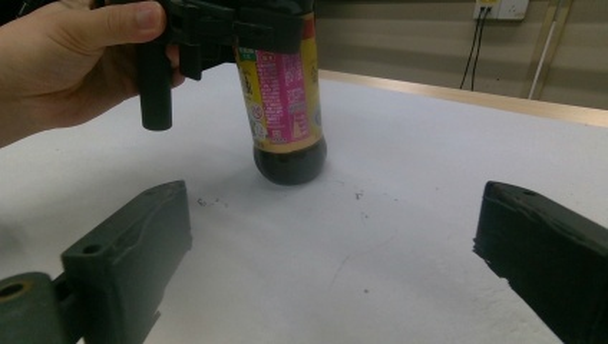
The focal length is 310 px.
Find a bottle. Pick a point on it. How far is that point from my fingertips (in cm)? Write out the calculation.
Where the fingertips would meet: at (328, 189), depth ≈ 11.2 cm
Bottle: at (280, 75), depth ≈ 21.4 cm
Forward = object depth - fingertip depth = 21.4 - 11.2 = 10.2 cm
Right of the fingertips ≈ -2.5 cm
Down from the fingertips ≈ -7.3 cm
Total distance = √(forward² + right² + down²) = √(10.2² + (-2.5)² + (-7.3)²) = 12.8 cm
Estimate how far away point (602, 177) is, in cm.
24.3
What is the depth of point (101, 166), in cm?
33.0
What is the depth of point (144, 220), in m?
0.07
